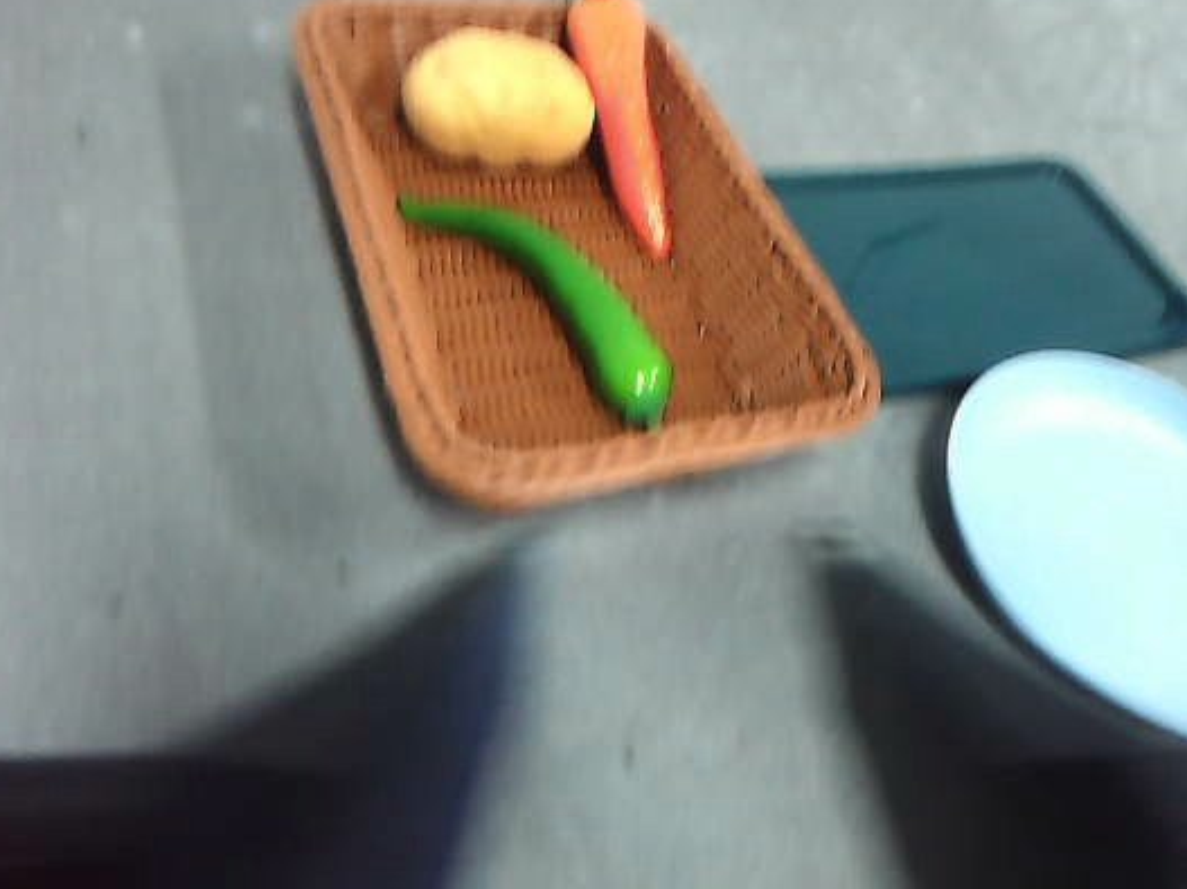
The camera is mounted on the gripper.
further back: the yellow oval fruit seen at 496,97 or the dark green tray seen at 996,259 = dark green tray
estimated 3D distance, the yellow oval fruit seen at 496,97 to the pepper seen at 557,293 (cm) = 10.4
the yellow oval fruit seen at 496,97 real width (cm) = 6.5
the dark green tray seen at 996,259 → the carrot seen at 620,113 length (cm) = 24.3
